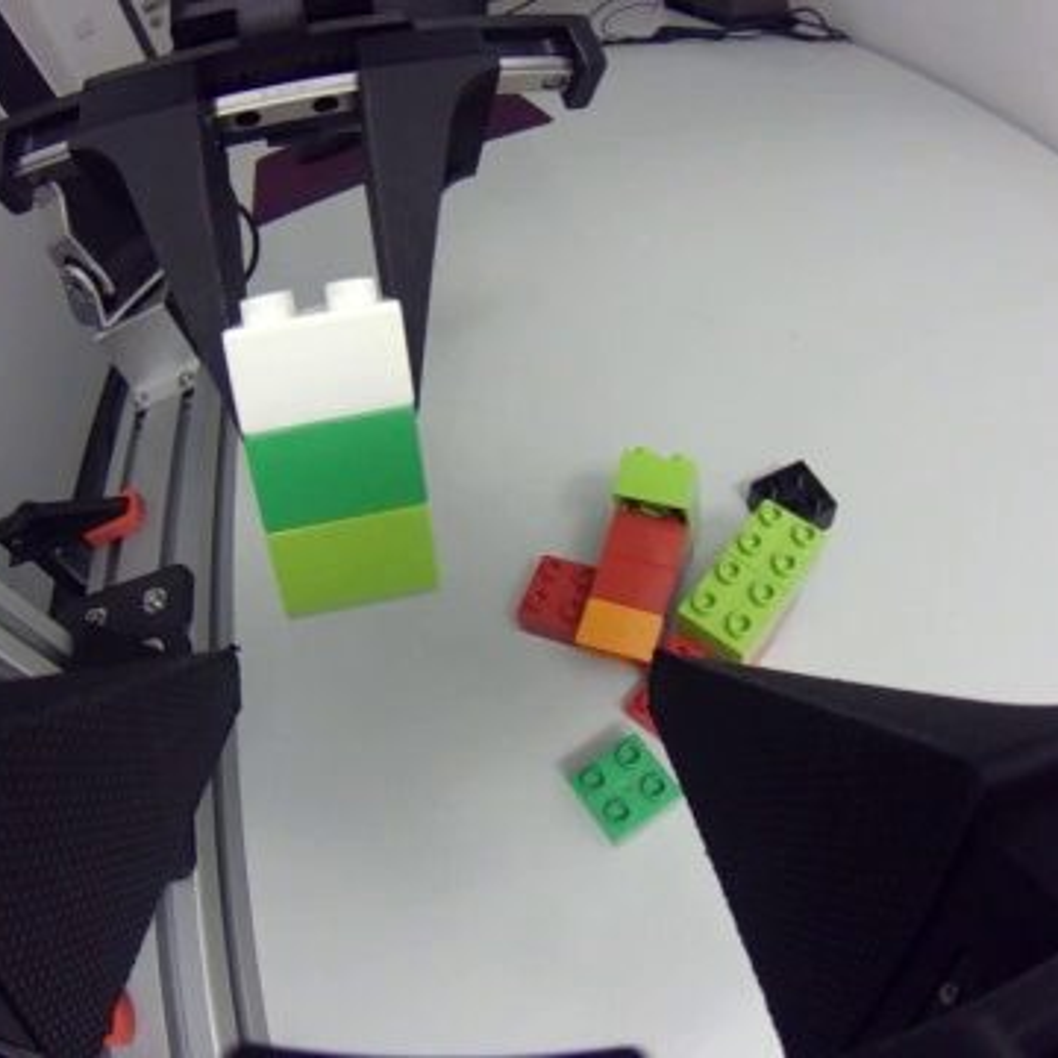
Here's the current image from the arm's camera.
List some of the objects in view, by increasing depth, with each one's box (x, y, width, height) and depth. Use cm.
1. green toy block: [244, 406, 182, 126]; 11.9 cm
2. black plastic part: [359, 29, 141, 374]; 12.3 cm
3. lime green toy block: [267, 505, 171, 112]; 12.6 cm
4. green toy block: [570, 735, 112, 108]; 22.4 cm
5. lime green toy block: [676, 500, 150, 161]; 22.7 cm
6. orange toy block: [576, 597, 88, 67]; 25.2 cm
7. lime green toy block: [611, 447, 86, 79]; 25.4 cm
8. red toy block: [591, 550, 88, 64]; 25.7 cm
9. red toy block: [602, 508, 86, 62]; 26.2 cm
10. red toy block: [517, 555, 77, 89]; 27.9 cm
11. black plastic part: [746, 461, 92, 68]; 28.2 cm
12. black plastic part: [56, 564, 138, 103]; 30.0 cm

